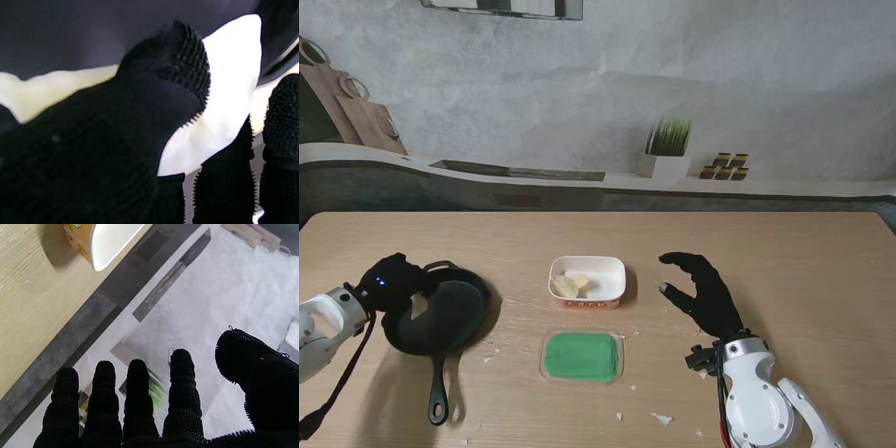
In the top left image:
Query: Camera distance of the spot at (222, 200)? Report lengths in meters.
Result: About 0.114 m.
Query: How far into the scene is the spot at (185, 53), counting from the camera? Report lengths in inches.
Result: About 3.0 in.
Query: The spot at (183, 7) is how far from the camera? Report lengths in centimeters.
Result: About 18.5 cm.
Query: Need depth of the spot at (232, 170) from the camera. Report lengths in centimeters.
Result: About 11.6 cm.
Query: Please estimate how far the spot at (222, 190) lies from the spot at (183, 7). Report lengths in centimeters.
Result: About 11.7 cm.
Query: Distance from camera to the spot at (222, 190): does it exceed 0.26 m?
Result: No.
